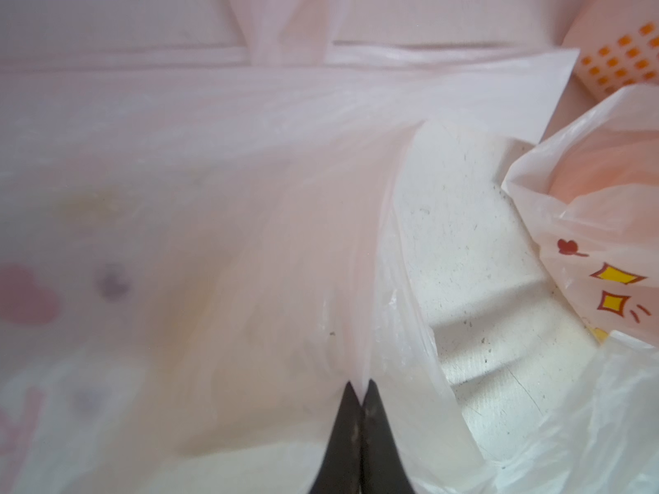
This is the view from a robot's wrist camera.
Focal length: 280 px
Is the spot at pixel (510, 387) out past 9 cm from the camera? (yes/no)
yes

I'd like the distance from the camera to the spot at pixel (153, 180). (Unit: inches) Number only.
6.3

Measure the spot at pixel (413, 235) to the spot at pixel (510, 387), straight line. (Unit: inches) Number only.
5.1

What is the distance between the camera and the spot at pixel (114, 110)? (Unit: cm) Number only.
16.0

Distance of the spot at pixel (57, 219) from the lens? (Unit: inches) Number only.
6.1

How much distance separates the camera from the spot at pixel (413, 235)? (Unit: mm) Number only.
183

